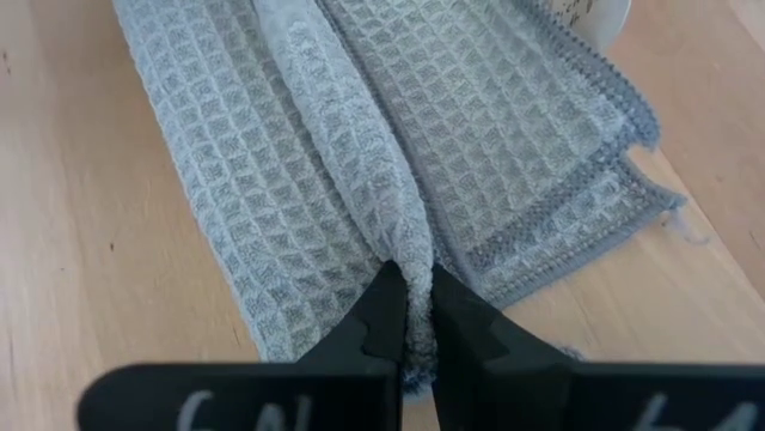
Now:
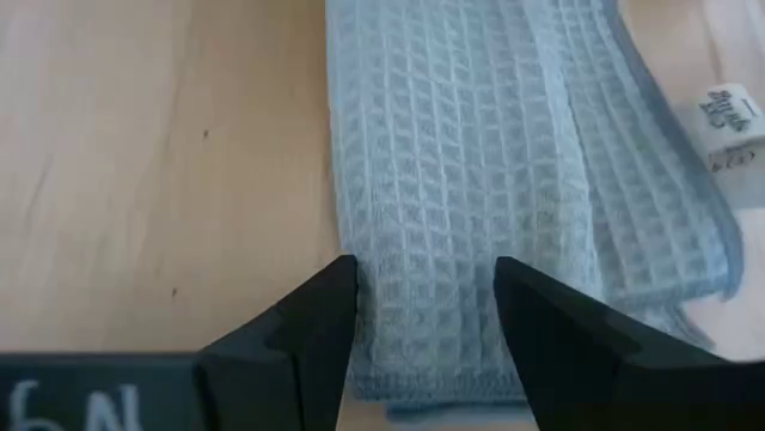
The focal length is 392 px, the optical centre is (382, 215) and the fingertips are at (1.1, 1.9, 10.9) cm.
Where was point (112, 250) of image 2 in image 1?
[81, 377]
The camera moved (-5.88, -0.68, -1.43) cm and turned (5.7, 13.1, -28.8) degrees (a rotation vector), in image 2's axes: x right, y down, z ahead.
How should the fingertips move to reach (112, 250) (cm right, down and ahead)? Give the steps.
Match in image 1: (81, 377)
Lens distortion: small
Without the rotation = (81, 377) rotated by (-5.7, -13.1, 28.8) degrees = (-179, 228)
Disparity in x = -179 - 112 = -291 px
Pixels from centre = -179 - 382 = -561 px
Depth = (focal length * move right - pixels from centre * move ahead) / disparity = (392 * (-5.88) - (-561) * (-1.43)) / (-291) = (-2304.96 - 802.23) / (-291) = -3107.19 / (-291) = 10.7 cm
Right of the camera = (x - centre x) * depth / focal length = (112 - 382) * 10.7 / 392 = -7.4 cm
Down from the camera = (y - centre y) * depth / focal length = (250 - 215) * 10.7 / 392 = 1.0 cm
From the fingertips = (right, down, depth) - fingertips = (-7.4, 1.0, 10.7) - (1.1, 1.9, 10.9) = (-8.5, -0.9, -0.2) cm
Between the fingers? no
